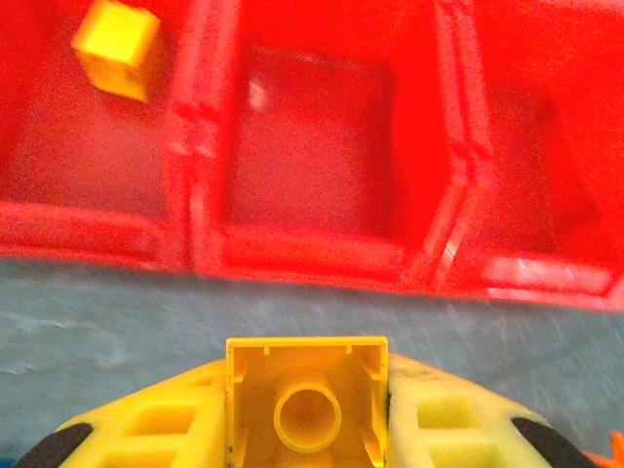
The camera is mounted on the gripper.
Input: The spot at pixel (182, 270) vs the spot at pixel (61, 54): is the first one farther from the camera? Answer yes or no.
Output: no
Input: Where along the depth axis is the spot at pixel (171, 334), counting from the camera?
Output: 20.3 centimeters
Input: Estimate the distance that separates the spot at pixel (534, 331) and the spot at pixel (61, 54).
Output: 34.4 centimeters
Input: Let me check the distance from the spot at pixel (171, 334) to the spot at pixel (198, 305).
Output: 2.0 centimeters
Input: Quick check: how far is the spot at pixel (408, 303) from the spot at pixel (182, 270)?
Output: 13.1 centimeters
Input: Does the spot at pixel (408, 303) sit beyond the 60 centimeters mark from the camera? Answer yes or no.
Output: no
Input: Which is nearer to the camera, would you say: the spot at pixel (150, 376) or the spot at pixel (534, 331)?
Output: the spot at pixel (150, 376)
